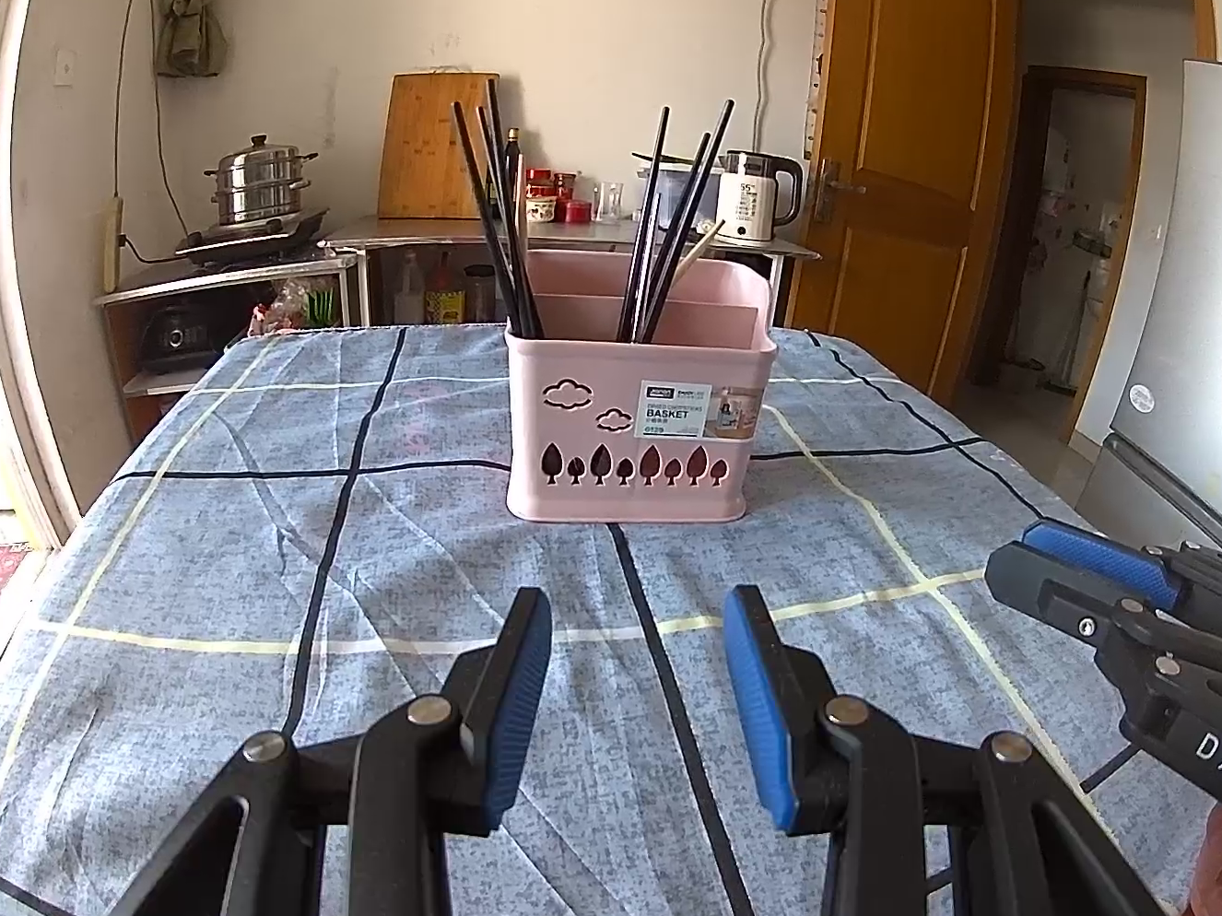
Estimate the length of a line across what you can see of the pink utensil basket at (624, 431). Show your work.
Actual span: about 13.8 cm
Edges: (509, 385), (764, 390)
Apparent span = sqrt((764 - 509)^2 + (390 - 385)^2) = 255 px
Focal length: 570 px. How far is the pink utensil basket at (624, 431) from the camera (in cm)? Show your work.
Depth = focal length * actual span / apparent span = 570 * 13.8 / 255 = 30.8 cm
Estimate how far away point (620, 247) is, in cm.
121.2
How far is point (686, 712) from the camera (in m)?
0.219
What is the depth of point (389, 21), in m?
1.147
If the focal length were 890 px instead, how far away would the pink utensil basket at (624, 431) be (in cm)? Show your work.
Depth = focal length * actual span / apparent span = 890 * 13.8 / 255 = 48.2 cm
